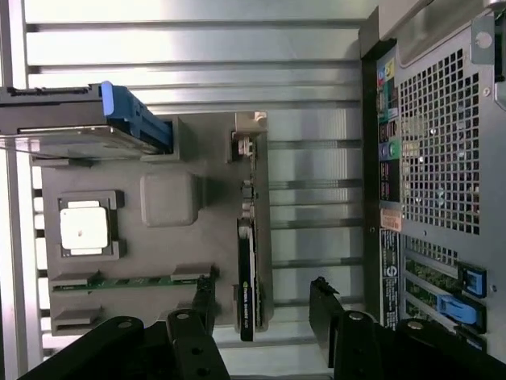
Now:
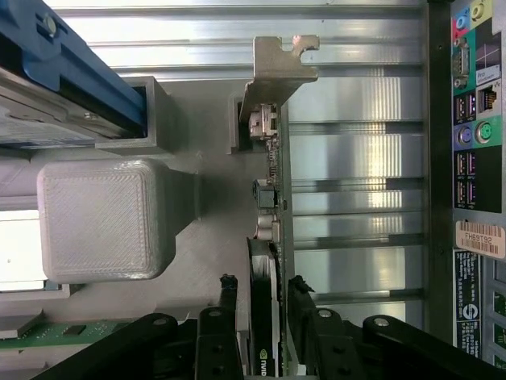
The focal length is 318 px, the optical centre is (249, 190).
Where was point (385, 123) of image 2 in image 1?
[335, 141]
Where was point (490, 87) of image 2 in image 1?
[394, 121]
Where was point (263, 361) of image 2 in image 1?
[245, 288]
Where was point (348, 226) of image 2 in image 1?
[309, 213]
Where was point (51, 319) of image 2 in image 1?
[105, 276]
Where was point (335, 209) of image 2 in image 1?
[300, 201]
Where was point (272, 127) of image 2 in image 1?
[250, 151]
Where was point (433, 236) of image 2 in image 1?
[366, 219]
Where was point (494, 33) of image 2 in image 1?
[395, 87]
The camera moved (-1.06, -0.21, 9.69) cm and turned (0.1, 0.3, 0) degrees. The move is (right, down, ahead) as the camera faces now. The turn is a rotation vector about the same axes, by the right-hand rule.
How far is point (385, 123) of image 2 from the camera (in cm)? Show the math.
Same point in image 1: (335, 141)
Lens distortion: small
With the camera's turn undone = (335, 141) rotated by (-0.1, -0.3, 0) degrees = (333, 142)
Shift in x = 333 - 385 = -52 px
Pixels from centre = 333 - 249 = 84 px
Depth = (focal length * move right - pixels from centre * move ahead) / shift = (318 * (-1.06) - 84 * 9.69) / (-52) = (-337.08 - 813.96) / (-52) = -1151.04 / (-52) = 22.1 cm
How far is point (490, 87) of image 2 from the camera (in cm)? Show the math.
Same point in image 1: (394, 121)
Lens distortion: small
With the camera's turn undone = (394, 121) rotated by (-0.1, -0.3, 0) degrees = (392, 122)
Shift in x = 392 - 490 = -98 px
Pixels from centre = 392 - 249 = 143 px
Depth = (focal length * move right - pixels from centre * move ahead) / shift = (318 * (-1.06) - 143 * 9.69) / (-98) = (-337.08 - 1385.67) / (-98) = -1722.75 / (-98) = 17.6 cm
